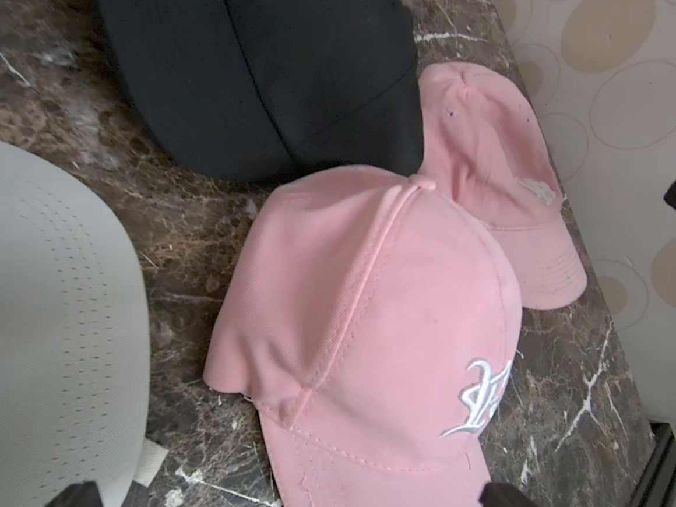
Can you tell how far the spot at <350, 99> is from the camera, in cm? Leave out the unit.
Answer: 23.7
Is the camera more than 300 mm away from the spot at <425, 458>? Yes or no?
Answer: No
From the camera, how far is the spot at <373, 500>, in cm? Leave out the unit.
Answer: 20.0
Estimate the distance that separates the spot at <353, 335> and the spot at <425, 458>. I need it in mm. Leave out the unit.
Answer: 79
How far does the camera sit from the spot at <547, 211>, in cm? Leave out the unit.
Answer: 38.8
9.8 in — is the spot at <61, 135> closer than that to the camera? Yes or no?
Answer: Yes
